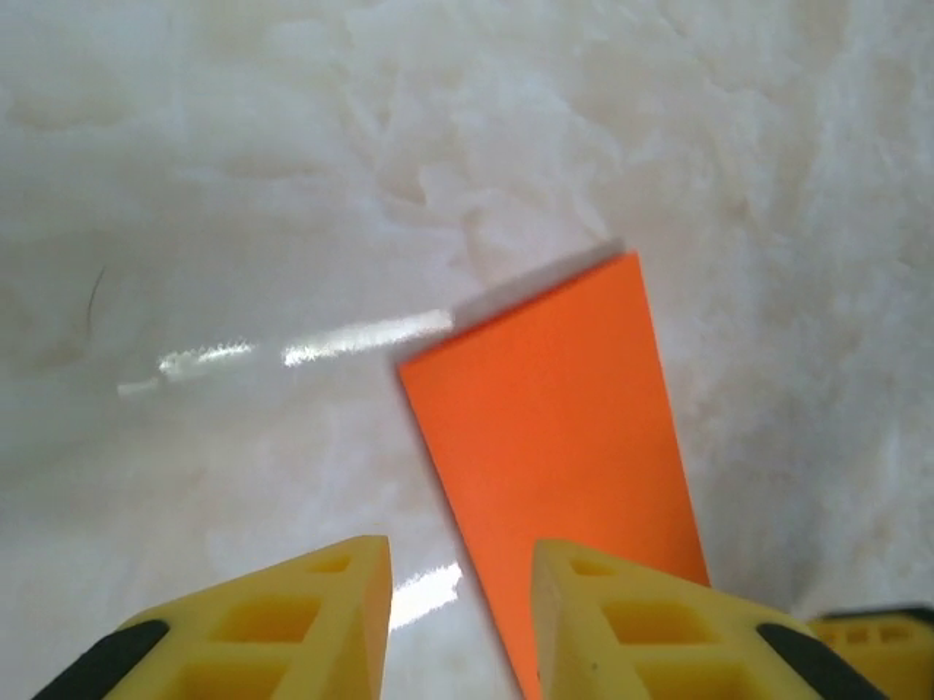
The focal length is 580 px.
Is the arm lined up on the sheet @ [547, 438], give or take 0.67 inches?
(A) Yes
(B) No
B
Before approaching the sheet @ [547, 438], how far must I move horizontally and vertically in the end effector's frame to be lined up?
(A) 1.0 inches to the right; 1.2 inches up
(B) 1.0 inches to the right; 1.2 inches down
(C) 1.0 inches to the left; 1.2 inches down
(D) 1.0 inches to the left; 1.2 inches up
B
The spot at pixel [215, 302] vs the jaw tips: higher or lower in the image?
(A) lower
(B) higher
B
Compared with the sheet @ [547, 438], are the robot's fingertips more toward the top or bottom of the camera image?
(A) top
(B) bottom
B
